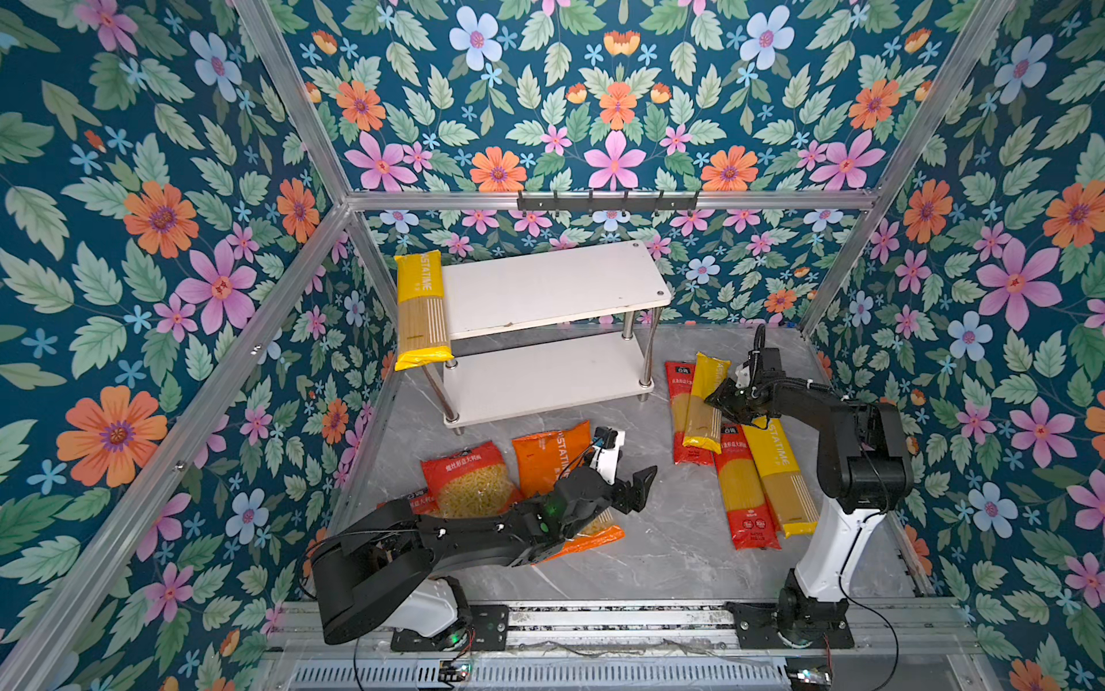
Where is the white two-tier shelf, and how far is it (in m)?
(576, 325), 1.267 m
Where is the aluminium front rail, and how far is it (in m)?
(667, 626), 0.767 m
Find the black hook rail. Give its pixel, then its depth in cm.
(556, 204), 93.3 cm
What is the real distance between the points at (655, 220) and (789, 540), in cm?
75.4
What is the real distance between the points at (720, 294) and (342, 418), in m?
1.02
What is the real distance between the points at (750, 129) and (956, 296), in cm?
49.8
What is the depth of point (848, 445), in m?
0.55
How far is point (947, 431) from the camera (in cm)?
80.3
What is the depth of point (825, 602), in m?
0.65
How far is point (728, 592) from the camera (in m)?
0.80
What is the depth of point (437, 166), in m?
0.90
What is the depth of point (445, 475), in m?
0.89
